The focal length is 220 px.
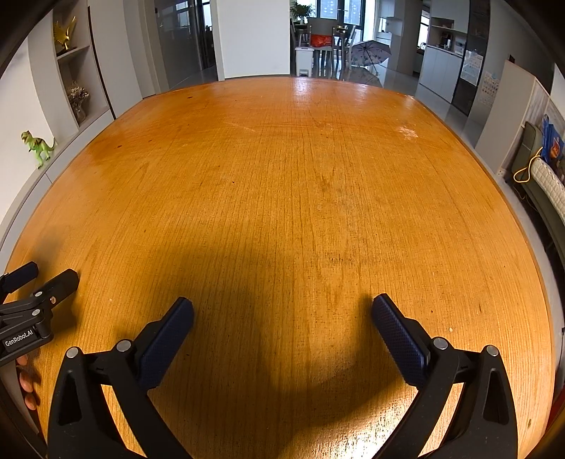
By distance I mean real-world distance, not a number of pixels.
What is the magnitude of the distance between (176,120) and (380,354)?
14.26 inches

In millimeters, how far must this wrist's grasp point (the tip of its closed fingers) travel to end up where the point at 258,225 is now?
49

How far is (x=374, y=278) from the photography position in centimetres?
11.7

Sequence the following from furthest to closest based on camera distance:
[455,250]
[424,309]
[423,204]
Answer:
[423,204]
[455,250]
[424,309]

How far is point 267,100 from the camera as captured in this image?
28.9 cm

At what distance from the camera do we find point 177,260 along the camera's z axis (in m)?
0.125

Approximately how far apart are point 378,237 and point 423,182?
9.7 centimetres

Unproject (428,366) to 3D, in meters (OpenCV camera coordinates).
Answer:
(0.050, 0.044, 0.052)

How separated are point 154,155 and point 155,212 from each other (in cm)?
10.4

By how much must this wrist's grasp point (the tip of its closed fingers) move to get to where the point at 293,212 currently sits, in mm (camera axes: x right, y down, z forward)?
(6, -54, 17)

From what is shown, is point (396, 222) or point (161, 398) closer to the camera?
point (161, 398)

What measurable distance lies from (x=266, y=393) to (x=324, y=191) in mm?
137

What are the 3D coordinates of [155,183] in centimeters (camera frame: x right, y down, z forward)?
(-11.7, -5.0, 17.2)

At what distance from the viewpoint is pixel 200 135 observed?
22.4cm

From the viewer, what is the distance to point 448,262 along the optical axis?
0.120 m

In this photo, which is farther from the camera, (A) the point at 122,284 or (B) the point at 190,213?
(B) the point at 190,213

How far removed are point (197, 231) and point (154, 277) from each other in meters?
0.043

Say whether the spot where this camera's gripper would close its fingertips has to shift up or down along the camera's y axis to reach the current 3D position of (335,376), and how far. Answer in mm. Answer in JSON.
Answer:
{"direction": "down", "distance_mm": 29}

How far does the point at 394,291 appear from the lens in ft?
0.365

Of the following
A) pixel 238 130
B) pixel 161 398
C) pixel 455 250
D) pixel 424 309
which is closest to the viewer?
pixel 161 398

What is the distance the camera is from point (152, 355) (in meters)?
0.060

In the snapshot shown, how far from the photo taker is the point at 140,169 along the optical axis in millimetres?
190

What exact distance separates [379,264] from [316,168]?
0.318 feet

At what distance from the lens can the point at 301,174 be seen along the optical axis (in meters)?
0.171

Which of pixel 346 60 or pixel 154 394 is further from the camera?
pixel 346 60

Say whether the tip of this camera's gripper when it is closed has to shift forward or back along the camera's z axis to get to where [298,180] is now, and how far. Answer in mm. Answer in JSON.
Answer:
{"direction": "forward", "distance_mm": 37}

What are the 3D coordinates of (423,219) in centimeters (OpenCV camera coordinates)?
(10.9, -1.4, 14.3)
